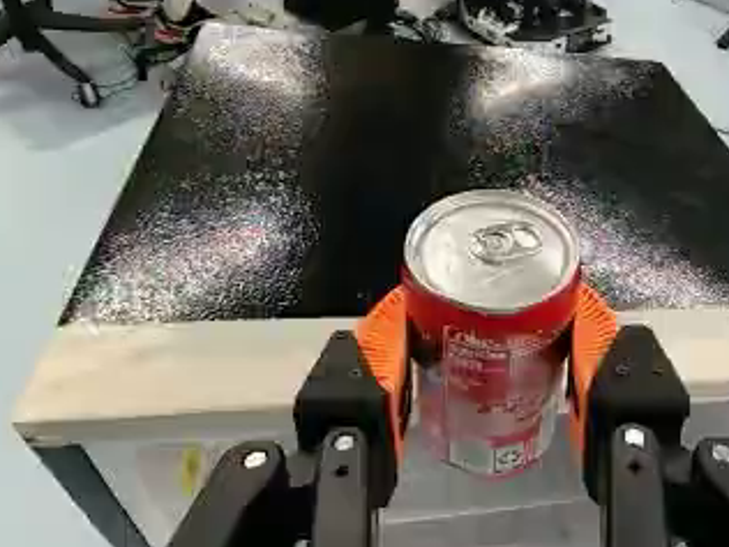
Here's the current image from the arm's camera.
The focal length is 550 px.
red can position in the image: (492, 338)
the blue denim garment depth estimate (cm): not visible
the point at (31, 259) camera depth (cm): 141.1
est. distance the point at (340, 402) to the point at (128, 65) (cm): 213.5
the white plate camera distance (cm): not found
